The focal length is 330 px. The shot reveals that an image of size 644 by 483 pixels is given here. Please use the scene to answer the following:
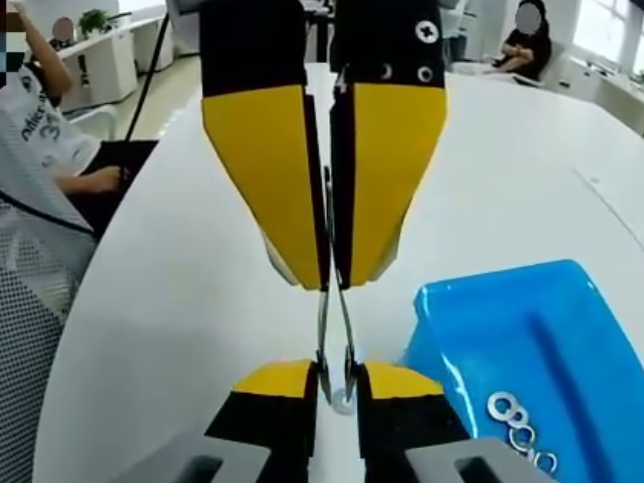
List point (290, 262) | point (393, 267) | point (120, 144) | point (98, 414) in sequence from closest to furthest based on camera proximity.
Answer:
point (290, 262) → point (98, 414) → point (393, 267) → point (120, 144)

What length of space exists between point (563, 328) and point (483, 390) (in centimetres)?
7.1

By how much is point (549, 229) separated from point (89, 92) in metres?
3.968

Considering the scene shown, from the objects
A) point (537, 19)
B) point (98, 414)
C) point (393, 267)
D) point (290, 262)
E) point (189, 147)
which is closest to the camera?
point (290, 262)

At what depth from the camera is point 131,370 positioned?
0.165 m

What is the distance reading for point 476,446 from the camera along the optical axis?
0.056m

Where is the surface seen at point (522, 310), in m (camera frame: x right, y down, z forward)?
(0.134, 0.049, 0.187)

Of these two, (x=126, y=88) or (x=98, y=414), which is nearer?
(x=98, y=414)

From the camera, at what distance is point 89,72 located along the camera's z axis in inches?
93.99

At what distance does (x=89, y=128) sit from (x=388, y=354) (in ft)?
3.634

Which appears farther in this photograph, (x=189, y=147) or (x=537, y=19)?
(x=537, y=19)

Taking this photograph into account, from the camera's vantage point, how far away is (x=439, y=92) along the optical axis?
0.061 m

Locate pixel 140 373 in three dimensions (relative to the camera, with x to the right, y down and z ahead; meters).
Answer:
(-0.111, 0.082, 0.164)

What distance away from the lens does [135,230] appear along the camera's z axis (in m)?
0.254

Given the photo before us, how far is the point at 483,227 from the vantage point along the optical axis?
0.875 ft

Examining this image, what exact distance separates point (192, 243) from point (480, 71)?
6.996ft

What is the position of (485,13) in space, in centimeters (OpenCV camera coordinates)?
(213.3, -300.0, 310.3)

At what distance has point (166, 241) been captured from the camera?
0.246 metres

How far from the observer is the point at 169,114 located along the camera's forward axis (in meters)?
2.315

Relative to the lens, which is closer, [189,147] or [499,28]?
[189,147]

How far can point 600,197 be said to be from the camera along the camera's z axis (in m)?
0.314

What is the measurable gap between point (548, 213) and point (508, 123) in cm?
25.7

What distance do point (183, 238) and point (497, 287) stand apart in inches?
9.07
